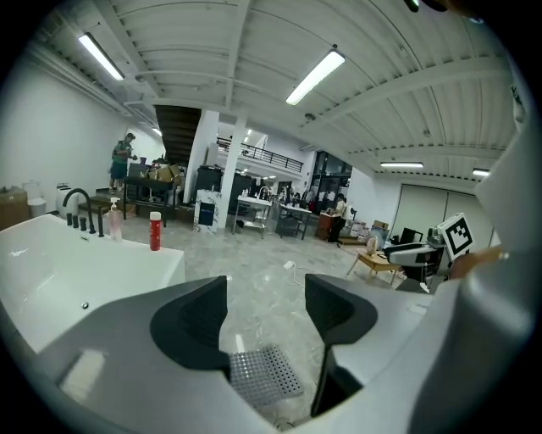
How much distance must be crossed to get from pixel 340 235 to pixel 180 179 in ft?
16.662

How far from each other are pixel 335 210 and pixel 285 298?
304.1 centimetres

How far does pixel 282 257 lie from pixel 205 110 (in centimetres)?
359.8

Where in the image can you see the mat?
(264, 375)

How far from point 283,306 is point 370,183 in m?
5.950

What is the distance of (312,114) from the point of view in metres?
1.843

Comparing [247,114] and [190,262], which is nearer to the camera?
[190,262]

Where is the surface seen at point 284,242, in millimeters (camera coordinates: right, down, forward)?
(341, 610, 2880)

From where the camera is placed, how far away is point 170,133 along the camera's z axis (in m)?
2.704

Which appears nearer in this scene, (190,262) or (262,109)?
(190,262)

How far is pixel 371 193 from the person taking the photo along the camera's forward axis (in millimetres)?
4568

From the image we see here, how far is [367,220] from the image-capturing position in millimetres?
4676

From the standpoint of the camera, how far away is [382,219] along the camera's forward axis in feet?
13.515

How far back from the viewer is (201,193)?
2.119 m

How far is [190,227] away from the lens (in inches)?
93.13

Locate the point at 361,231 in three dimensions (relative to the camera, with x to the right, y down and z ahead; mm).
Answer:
(3521, 629, 4266)

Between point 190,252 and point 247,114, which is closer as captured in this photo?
point 190,252

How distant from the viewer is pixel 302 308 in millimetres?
1082
